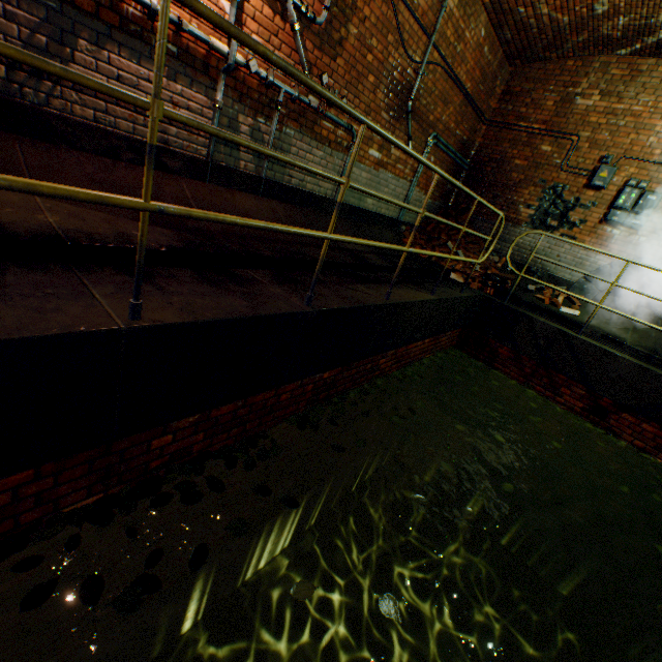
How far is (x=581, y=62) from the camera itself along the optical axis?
6.71 m

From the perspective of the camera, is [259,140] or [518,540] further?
[518,540]

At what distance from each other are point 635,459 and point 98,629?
23.2ft

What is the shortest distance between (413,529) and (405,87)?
821cm

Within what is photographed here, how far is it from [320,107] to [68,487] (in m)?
4.56

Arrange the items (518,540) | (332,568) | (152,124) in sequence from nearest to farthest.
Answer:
1. (152,124)
2. (332,568)
3. (518,540)

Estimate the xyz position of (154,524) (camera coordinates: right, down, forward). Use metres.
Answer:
(-1.35, 1.48, 2.53)

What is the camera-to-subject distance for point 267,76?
3.62 meters

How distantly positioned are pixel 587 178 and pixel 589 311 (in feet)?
9.13

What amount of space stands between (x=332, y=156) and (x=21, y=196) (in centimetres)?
390

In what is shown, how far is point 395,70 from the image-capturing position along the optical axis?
16.7 ft

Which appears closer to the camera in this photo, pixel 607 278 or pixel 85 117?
pixel 85 117

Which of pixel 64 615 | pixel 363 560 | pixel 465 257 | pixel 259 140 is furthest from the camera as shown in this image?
pixel 465 257

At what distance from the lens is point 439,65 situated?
224 inches

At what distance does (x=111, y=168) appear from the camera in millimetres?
2879

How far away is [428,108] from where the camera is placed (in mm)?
6102

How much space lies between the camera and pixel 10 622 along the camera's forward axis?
77.9 inches

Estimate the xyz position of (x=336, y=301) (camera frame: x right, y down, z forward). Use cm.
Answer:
(5, -26, 293)

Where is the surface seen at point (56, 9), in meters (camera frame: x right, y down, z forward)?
(-2.01, -2.35, 2.42)

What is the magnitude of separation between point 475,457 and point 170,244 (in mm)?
6734

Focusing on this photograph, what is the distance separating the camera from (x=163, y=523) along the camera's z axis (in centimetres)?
261

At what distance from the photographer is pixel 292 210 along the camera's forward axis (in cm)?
457
